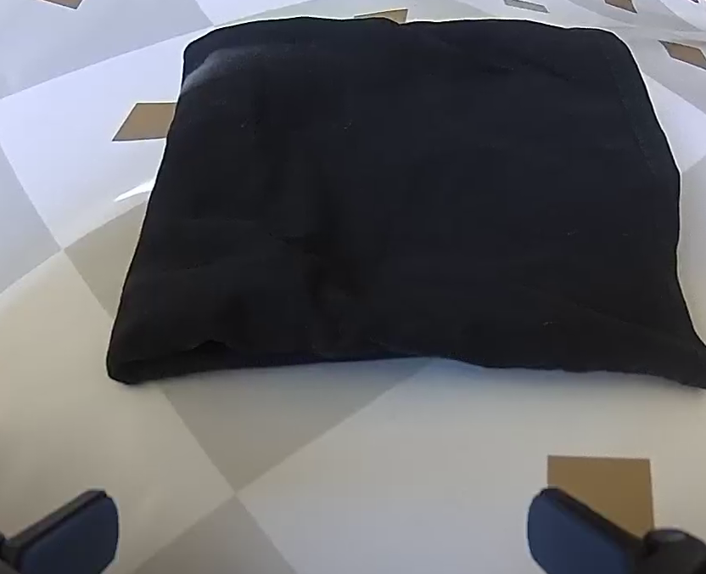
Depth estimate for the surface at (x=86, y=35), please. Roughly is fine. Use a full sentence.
The surface at (x=86, y=35) has a depth from the camera of 419 mm.

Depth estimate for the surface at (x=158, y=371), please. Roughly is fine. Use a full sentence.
The surface at (x=158, y=371) has a depth from the camera of 225 mm.

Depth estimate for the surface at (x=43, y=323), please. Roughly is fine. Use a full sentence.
The surface at (x=43, y=323) has a depth from the camera of 258 mm.

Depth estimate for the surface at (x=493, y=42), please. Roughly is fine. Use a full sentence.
The surface at (x=493, y=42) has a depth from the camera of 314 mm.

